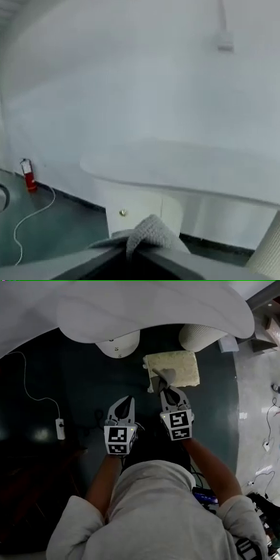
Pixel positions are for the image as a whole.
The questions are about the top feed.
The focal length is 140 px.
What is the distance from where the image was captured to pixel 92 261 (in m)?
0.061

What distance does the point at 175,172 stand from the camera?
445 millimetres

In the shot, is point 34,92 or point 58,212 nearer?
point 58,212

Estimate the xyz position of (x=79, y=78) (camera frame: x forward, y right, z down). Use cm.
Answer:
(117.4, -50.1, -54.2)

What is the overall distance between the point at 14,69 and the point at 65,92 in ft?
4.424

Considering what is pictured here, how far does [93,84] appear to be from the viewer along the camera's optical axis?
3.684 feet

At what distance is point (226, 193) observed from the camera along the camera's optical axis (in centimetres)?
32.3

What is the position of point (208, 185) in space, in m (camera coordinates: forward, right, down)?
(0.364, 0.187, 0.115)

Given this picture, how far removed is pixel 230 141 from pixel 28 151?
2.372 metres

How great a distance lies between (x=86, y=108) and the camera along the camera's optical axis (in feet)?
3.916

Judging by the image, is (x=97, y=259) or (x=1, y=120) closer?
(x=97, y=259)

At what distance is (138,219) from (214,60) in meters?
0.909

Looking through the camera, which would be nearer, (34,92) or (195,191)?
(195,191)

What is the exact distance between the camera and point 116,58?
1007 mm

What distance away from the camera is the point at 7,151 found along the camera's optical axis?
2.232m

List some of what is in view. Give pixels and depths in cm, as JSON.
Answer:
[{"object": "cloth", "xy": [150, 234], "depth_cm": 8.7}]

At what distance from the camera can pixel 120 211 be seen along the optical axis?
493mm

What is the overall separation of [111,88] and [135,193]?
0.842 metres
